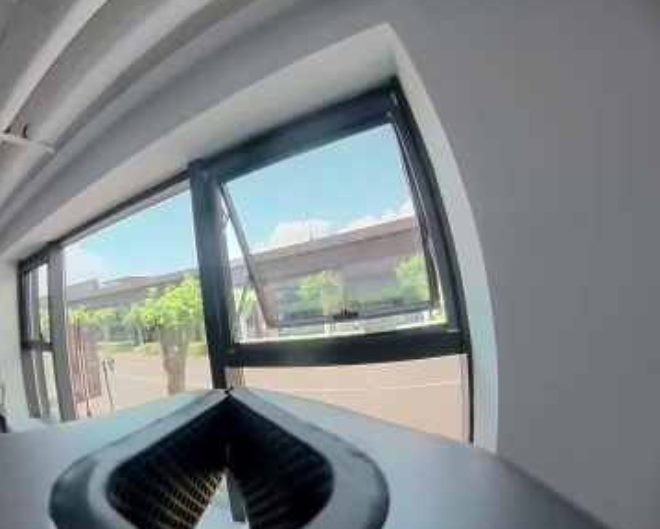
The depth at the point at (415, 336) is 93.5 cm.
The picture puts the point at (165, 43) at a depth of 70.5 cm.
In the comparison between the point at (153, 225) and the point at (437, 155), the closer to the camera is the point at (437, 155).
The depth of the point at (194, 41) is 74.2 cm.
The picture puts the point at (144, 273) at a depth of 133.6 cm.
Relative to the camera, the point at (233, 382) sits at a depth of 108.8 cm.
